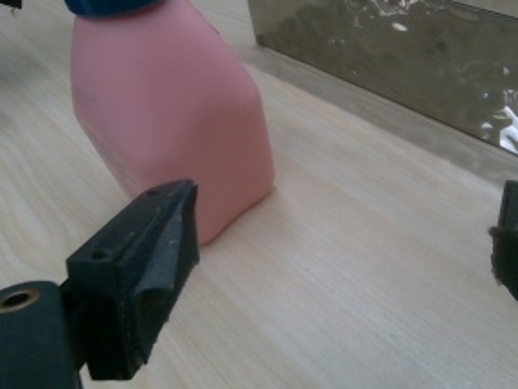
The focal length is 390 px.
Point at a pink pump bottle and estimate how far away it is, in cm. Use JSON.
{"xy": [168, 99], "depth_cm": 14.3}
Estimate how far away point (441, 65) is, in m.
0.22
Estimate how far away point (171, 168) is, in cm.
15.4
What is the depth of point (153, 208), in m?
0.08
